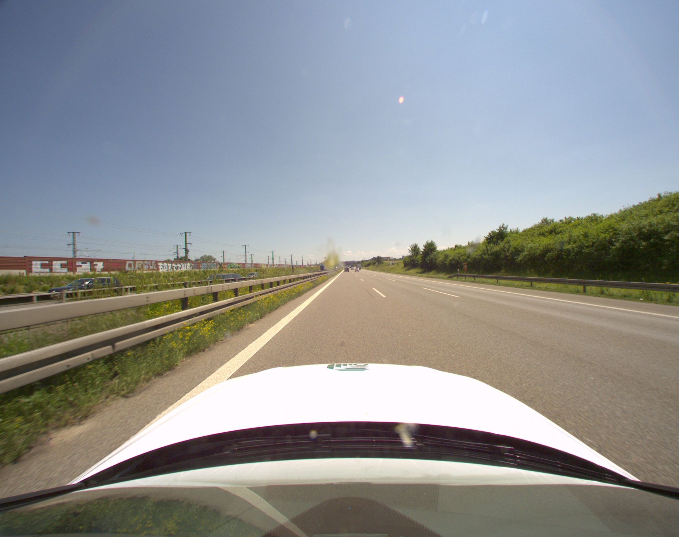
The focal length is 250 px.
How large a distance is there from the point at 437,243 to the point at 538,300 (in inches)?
2163

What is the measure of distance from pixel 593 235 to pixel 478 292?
15343mm

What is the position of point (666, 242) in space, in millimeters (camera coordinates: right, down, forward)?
(21283, -1574, 16795)

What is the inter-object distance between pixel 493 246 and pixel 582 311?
3389 cm

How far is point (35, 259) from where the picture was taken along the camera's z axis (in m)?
31.0

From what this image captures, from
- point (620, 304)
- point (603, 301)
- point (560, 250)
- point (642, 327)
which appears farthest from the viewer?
point (560, 250)

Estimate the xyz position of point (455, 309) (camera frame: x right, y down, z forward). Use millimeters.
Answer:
(3958, 1483, 9009)

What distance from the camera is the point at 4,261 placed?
28.1 m

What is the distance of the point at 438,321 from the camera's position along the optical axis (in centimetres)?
703

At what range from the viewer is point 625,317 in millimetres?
7246

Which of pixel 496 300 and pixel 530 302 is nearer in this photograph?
pixel 530 302

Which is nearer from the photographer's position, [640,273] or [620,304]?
[620,304]

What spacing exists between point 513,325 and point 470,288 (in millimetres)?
11974

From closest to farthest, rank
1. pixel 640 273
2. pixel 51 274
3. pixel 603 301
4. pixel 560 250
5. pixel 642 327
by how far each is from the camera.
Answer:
pixel 642 327 < pixel 603 301 < pixel 640 273 < pixel 560 250 < pixel 51 274

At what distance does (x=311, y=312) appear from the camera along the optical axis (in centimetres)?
883

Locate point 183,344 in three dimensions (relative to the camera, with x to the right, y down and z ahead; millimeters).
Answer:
(-2694, 1286, 4263)

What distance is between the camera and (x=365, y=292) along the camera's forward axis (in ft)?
51.2

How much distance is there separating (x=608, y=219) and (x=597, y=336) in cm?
2739

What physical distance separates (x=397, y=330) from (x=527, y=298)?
361 inches

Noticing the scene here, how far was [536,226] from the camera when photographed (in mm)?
38153

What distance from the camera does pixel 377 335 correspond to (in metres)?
5.73

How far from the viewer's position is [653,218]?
18.9 metres

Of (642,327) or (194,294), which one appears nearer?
(194,294)
